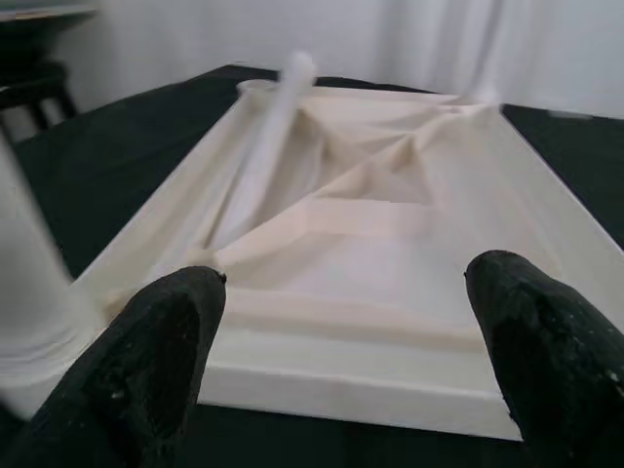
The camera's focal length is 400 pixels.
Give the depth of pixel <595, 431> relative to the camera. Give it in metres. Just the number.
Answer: 0.060
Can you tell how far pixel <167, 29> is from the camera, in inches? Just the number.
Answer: 31.5
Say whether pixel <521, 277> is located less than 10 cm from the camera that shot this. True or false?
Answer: True
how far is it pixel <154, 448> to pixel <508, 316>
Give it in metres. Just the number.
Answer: 0.070
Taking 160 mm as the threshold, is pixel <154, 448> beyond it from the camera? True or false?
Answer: False
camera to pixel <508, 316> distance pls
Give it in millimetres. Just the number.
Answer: 79
